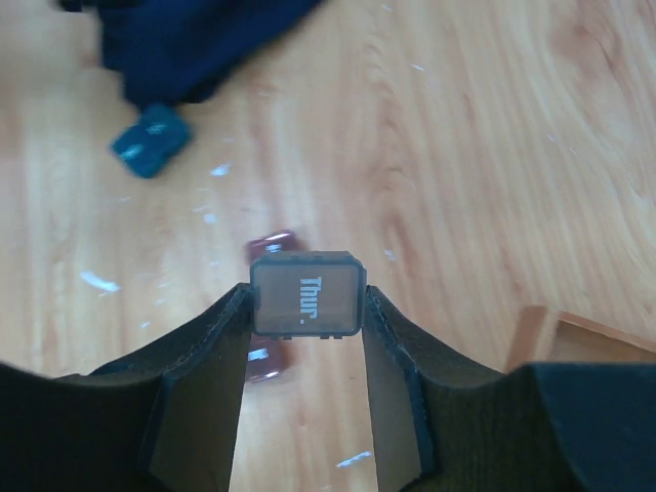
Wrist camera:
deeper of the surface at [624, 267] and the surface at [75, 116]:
The surface at [75, 116].
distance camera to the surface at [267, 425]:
0.31 meters.
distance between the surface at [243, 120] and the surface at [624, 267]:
0.33 meters.
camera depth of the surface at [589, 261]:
0.31 meters.
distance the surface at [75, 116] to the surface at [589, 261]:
0.46 meters.
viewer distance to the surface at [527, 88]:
0.33 meters.
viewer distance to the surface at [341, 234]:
0.32 meters.
